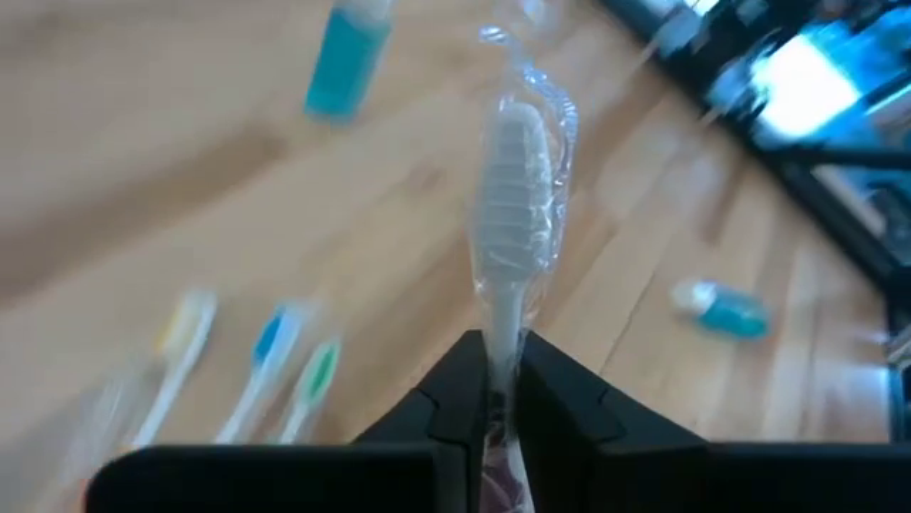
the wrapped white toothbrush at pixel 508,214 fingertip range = 4 cm
